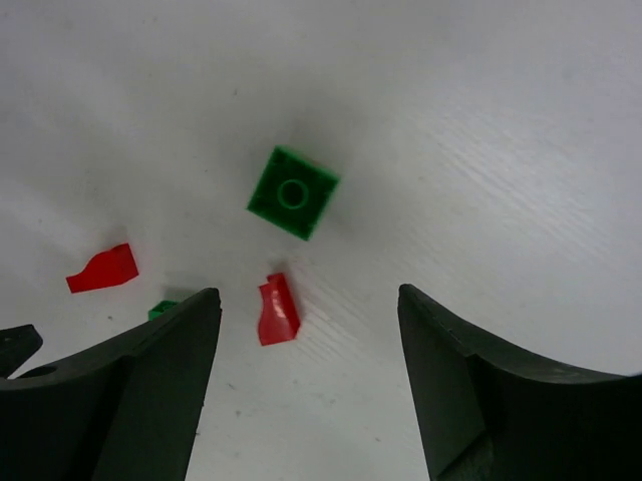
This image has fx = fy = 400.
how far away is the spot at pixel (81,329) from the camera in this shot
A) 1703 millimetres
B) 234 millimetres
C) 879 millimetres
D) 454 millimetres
B
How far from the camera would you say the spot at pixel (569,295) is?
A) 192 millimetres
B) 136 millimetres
A
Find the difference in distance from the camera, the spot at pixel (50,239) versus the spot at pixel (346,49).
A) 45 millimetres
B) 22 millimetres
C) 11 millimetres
A
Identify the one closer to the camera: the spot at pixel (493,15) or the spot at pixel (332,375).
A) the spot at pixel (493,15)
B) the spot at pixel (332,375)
A
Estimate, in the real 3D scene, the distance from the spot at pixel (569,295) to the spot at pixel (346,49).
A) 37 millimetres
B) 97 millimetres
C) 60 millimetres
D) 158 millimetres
D
